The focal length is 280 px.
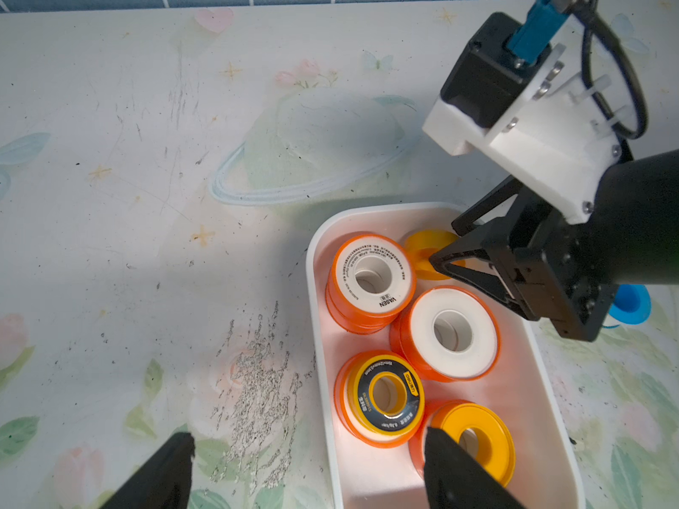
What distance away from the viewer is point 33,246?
10.02 inches

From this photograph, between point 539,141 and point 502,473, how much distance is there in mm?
216

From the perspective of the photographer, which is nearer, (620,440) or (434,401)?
(434,401)

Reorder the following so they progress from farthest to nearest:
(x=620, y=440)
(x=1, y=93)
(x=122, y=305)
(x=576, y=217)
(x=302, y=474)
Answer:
(x=1, y=93)
(x=620, y=440)
(x=122, y=305)
(x=302, y=474)
(x=576, y=217)

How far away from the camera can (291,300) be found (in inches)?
10.96

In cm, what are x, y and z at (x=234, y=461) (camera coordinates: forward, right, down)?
(22.2, -8.9, 16.2)

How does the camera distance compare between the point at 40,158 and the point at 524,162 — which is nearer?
the point at 524,162

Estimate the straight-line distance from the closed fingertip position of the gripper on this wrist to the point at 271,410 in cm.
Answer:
17.4

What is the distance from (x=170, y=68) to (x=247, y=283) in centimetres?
29.8

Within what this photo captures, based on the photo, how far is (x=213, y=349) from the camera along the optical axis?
0.819ft

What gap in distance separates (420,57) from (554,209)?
36.1 cm

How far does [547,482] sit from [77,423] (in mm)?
371

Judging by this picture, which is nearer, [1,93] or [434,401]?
[434,401]

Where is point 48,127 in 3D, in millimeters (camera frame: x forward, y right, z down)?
(303, -340, -139)

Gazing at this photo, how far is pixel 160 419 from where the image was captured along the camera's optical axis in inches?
8.76

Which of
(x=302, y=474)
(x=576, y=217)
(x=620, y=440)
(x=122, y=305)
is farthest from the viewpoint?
(x=620, y=440)

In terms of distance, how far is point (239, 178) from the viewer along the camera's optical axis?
31.6 cm

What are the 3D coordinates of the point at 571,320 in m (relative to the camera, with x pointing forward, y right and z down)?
(0.157, 0.116, 0.032)

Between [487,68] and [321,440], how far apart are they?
264 mm

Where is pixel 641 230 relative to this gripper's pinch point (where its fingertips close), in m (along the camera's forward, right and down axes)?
(0.050, 0.141, -0.065)

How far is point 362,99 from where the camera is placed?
1.275ft

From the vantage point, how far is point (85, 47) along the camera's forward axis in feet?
1.16

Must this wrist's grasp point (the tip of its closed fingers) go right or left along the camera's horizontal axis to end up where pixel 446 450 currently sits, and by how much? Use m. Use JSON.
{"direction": "right", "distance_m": 0.040}

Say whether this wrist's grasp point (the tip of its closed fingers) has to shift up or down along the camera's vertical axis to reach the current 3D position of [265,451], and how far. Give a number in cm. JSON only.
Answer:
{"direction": "down", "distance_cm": 10.1}

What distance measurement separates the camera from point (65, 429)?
0.21m

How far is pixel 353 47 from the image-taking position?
1.384ft

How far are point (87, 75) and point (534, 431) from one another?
1.933 ft
